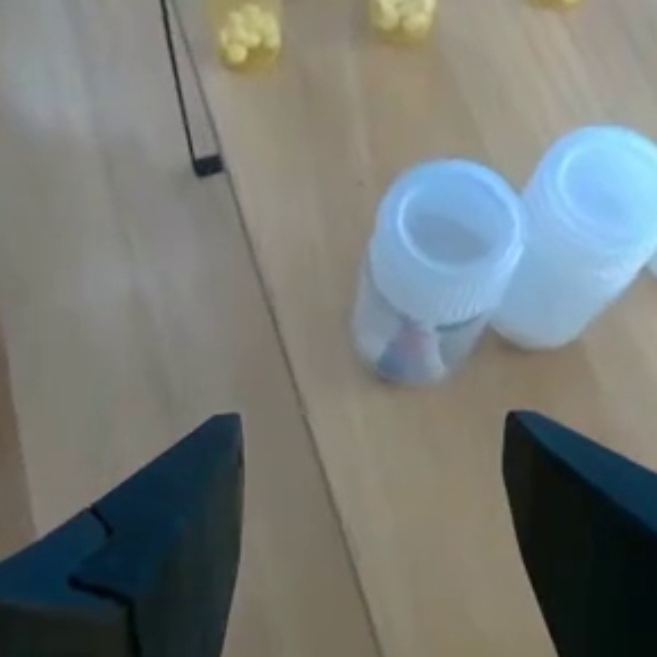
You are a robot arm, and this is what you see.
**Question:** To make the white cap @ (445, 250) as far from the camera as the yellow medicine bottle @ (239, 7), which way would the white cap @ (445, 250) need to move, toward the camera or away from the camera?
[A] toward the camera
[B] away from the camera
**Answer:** B

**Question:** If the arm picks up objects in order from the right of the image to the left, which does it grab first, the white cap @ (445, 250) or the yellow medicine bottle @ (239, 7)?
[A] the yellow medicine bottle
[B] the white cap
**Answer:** B

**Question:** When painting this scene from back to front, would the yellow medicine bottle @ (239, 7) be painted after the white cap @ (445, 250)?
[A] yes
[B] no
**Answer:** B

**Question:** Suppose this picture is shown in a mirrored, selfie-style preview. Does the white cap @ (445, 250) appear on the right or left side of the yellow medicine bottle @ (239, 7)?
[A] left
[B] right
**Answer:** A

